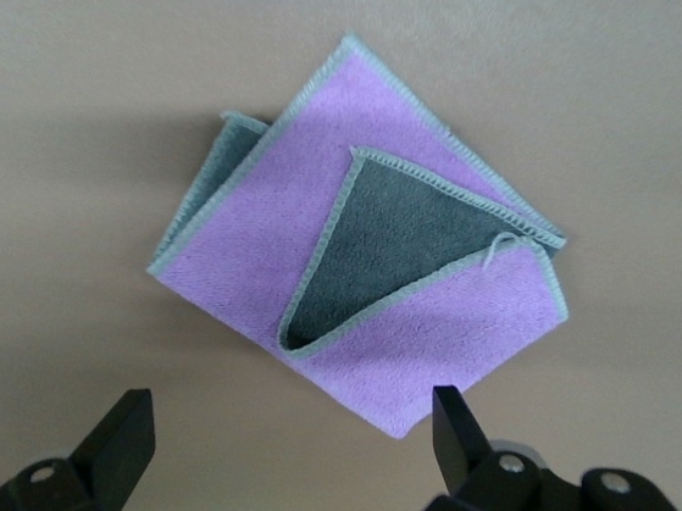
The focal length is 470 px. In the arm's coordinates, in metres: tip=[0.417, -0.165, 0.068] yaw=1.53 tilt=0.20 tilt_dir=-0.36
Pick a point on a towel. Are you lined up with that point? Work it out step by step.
Towel: pixel (341, 231)
Going straight down, the gripper lands at: (311, 300)
Gap right in the picture ≈ 0.015 m
Gap up in the picture ≈ 0.036 m
Picture right, in the arm's axes = (cos(yaw), sin(yaw)) = (cos(1.53), sin(1.53)) = (0.041, 0.999)
Picture up, in the arm's axes = (-sin(yaw), cos(yaw)) = (-0.999, 0.041)
Move = gap right * picture right + gap up * picture up = 0.015 * (0.041, 0.999) + 0.036 * (-0.999, 0.041) = (-0.035, 0.016) m
Goal = tip + move = (0.417, -0.165) + (-0.035, 0.016) = (0.382, -0.149) m
Distance to move = sqrt((-0.035)^2 + 0.016^2) = 0.038 m
Lined up (within 0.02 m)? 0.038 >= 0.02, so no
